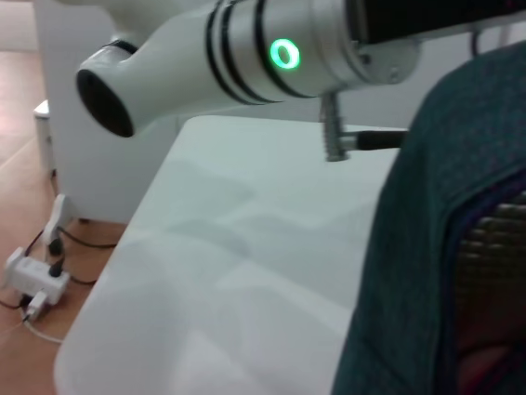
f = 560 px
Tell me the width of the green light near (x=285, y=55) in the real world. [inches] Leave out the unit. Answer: 0.6
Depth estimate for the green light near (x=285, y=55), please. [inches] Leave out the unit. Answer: 11.0
